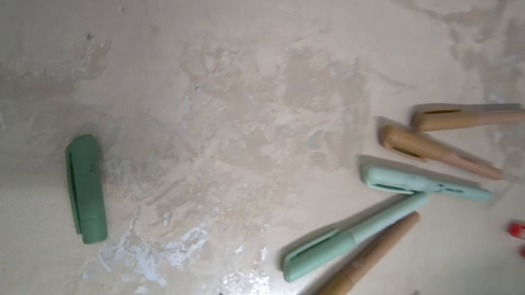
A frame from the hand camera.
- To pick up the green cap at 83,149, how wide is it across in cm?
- To fit around the green cap at 83,149, the fingers should spread 1.9 centimeters.
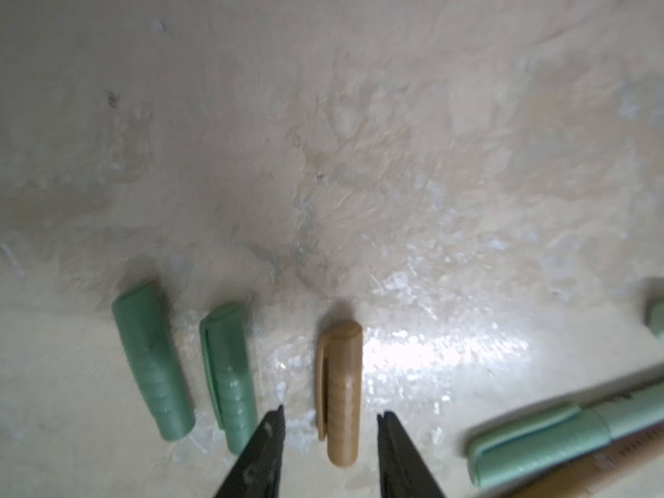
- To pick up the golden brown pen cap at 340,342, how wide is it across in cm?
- To fit around the golden brown pen cap at 340,342, the fingers should spread 1.8 centimeters.
